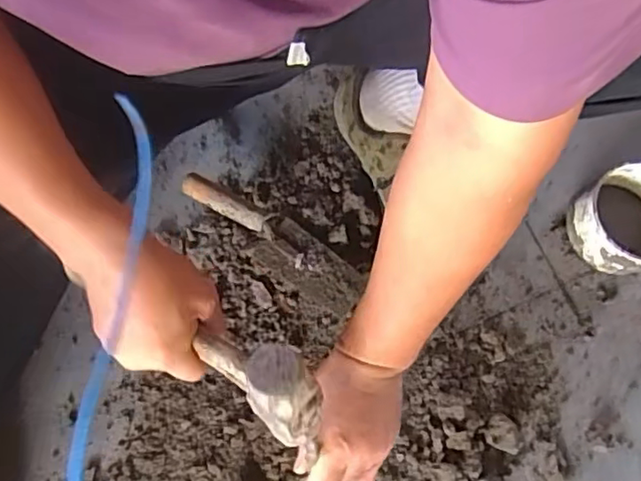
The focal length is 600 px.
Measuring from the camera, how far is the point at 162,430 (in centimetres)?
63.3

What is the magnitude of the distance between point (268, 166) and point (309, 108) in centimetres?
8.9

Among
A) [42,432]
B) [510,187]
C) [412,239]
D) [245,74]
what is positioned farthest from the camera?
[42,432]

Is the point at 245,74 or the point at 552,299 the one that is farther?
the point at 552,299

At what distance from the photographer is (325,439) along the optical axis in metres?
0.490

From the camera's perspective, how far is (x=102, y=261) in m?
0.423

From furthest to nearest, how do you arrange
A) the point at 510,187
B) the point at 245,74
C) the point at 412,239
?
the point at 245,74
the point at 412,239
the point at 510,187

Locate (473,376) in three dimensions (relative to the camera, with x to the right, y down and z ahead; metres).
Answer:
(0.166, 0.147, 0.662)

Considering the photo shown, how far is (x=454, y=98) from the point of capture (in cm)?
34.9

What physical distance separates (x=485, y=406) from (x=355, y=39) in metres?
0.403

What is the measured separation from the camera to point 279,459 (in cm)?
63.8

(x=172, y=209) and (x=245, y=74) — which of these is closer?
(x=245, y=74)

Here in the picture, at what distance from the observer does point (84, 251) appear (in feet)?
1.378

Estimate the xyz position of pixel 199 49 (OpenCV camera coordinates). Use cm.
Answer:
(-7.5, -11.9, 37.1)

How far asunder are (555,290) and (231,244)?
371 millimetres

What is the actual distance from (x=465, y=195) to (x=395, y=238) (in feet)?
0.266

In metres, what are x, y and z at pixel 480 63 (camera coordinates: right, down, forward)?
(0.079, -0.087, 0.302)

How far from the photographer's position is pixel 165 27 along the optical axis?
13.63 inches

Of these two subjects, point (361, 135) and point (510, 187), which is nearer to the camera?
point (510, 187)

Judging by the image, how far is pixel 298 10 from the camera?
0.355 metres

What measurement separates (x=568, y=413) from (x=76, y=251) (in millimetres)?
537

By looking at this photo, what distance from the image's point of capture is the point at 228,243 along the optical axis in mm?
678

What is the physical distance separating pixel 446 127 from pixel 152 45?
187mm
